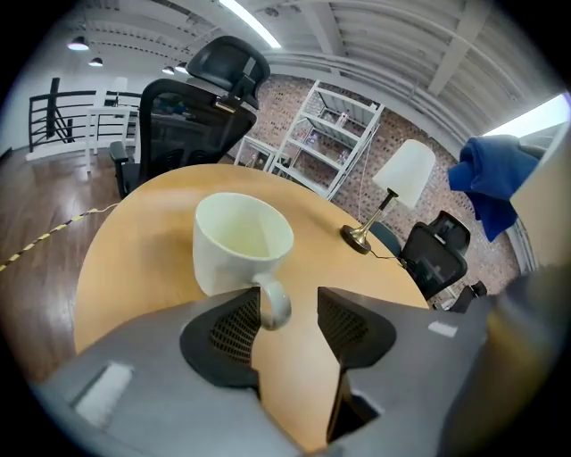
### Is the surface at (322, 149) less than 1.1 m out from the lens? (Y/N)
N

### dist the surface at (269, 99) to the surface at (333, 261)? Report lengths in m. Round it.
approx. 3.4 m

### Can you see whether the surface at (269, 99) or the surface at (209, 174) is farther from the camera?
the surface at (269, 99)

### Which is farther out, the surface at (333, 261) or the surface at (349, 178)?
the surface at (349, 178)

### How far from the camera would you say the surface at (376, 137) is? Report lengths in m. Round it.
approx. 1.7 m

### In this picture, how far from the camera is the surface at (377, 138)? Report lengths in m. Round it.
approx. 1.7 m

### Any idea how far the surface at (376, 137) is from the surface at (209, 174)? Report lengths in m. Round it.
approx. 2.4 m

